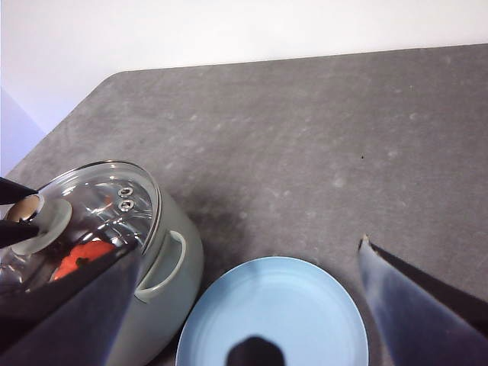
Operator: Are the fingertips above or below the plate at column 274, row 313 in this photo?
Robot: above
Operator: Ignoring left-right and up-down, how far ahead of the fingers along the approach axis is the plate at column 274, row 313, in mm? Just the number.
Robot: 196
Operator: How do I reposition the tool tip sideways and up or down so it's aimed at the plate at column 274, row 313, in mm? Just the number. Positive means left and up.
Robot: -28, -208
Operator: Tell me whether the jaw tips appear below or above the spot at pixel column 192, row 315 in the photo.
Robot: above
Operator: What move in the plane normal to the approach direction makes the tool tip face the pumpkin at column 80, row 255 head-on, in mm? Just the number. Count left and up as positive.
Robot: 196, -153
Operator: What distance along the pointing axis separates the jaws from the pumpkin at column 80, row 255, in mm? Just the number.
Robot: 228
